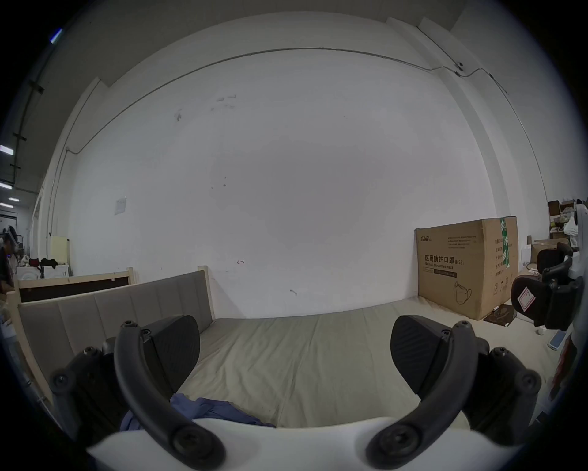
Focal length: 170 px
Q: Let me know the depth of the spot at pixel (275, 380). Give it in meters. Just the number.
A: 0.468
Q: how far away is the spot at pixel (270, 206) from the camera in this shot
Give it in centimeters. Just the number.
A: 113.7
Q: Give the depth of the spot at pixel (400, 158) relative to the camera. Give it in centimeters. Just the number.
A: 112.5
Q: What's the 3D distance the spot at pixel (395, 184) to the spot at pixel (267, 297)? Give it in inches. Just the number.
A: 48.2
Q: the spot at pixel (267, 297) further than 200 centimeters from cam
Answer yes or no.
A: No.
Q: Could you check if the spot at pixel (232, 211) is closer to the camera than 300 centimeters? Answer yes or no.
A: Yes.
